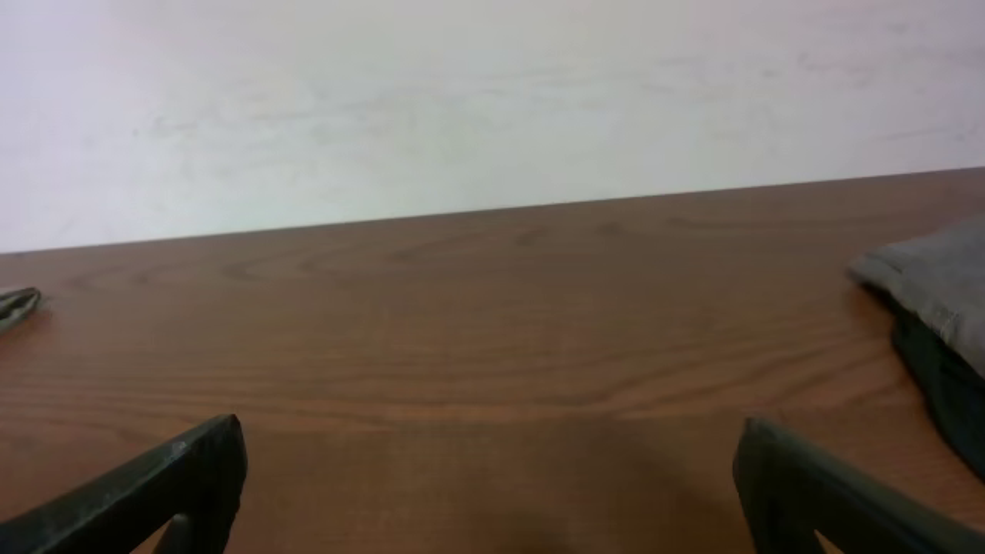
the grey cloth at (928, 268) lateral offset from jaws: 31.1 centimeters right
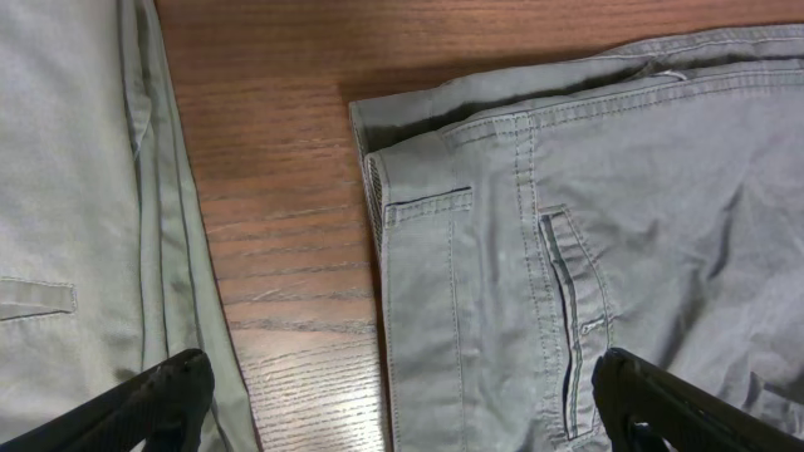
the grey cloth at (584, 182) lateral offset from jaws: 9.9 centimeters right
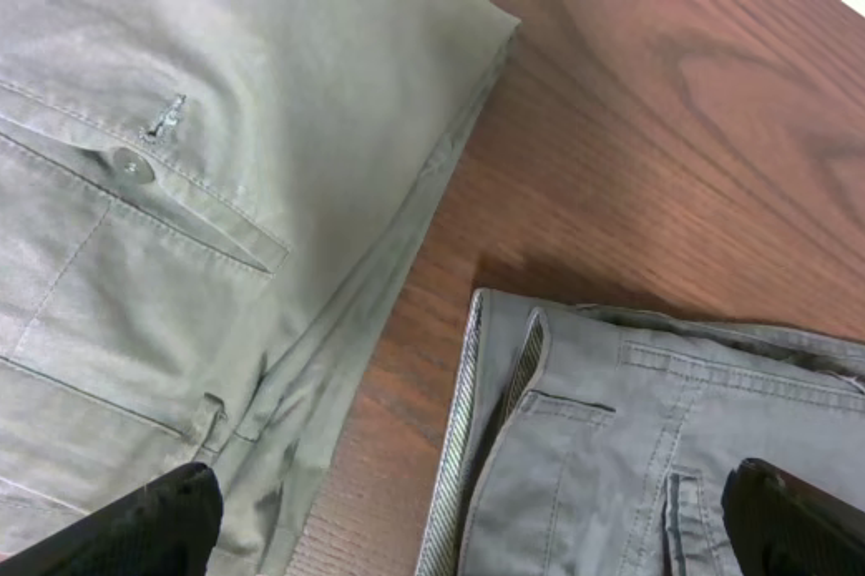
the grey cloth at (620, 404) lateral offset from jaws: 6.9 centimeters right
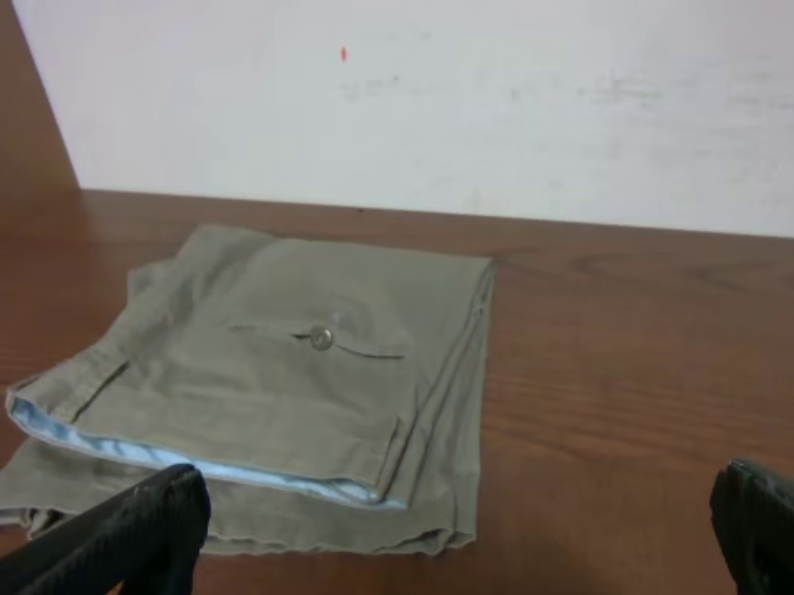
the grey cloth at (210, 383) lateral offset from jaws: 15.4 centimeters left
